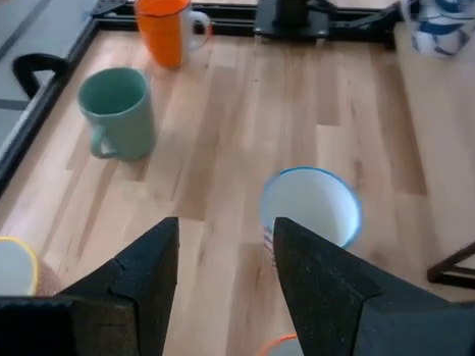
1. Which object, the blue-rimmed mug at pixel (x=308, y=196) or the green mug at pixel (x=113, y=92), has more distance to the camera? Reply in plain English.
Out of the blue-rimmed mug at pixel (x=308, y=196) and the green mug at pixel (x=113, y=92), the one further from the camera is the green mug.
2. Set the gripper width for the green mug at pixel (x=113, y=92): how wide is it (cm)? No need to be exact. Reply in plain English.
Edge to edge, the green mug at pixel (x=113, y=92) spans 8 centimetres.
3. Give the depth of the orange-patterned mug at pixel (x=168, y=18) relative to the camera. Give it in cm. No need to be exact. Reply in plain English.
The estimated depth of the orange-patterned mug at pixel (x=168, y=18) from the camera is 49 centimetres.
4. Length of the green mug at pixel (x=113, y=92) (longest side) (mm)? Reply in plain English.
Measured end to end, the green mug at pixel (x=113, y=92) is approximately 116 millimetres.
